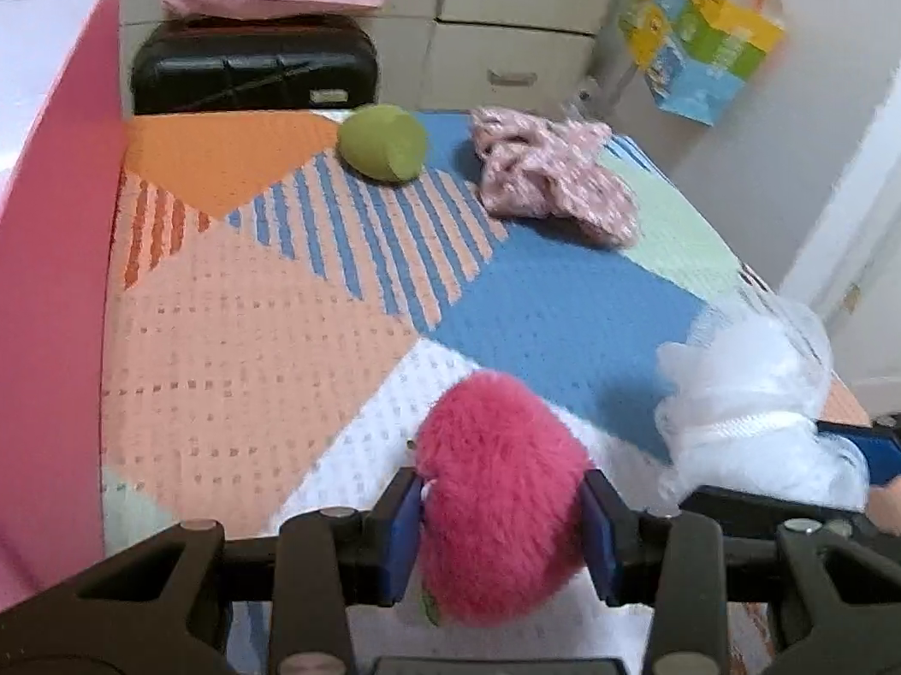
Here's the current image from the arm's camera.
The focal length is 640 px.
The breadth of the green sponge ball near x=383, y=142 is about 4.9 cm.
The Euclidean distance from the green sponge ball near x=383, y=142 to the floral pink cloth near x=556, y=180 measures 9.0 cm.
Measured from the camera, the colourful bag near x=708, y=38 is 75.5 cm away.
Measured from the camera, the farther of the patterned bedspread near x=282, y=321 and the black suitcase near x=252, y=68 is the black suitcase.
